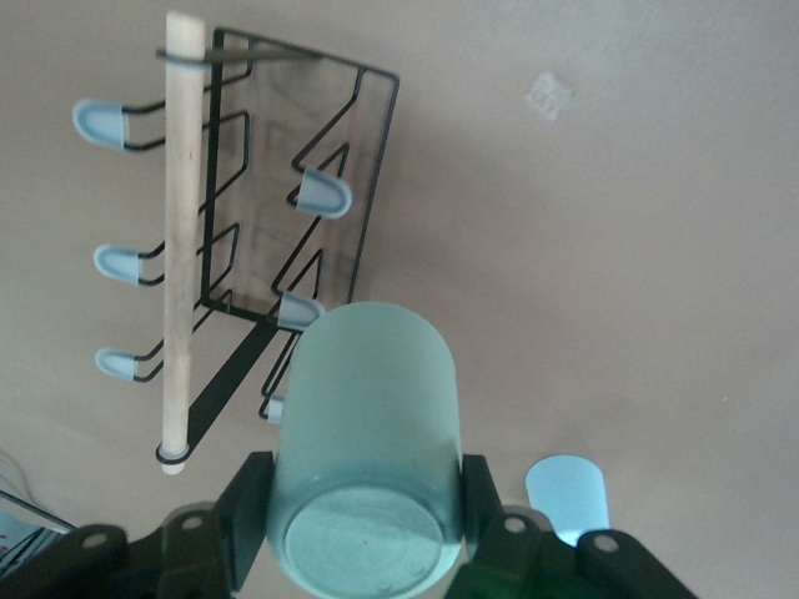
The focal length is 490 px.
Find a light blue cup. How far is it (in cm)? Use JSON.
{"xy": [365, 506], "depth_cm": 12.6}
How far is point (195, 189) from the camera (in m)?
0.213
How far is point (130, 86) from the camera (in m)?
0.365
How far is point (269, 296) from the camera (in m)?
0.435
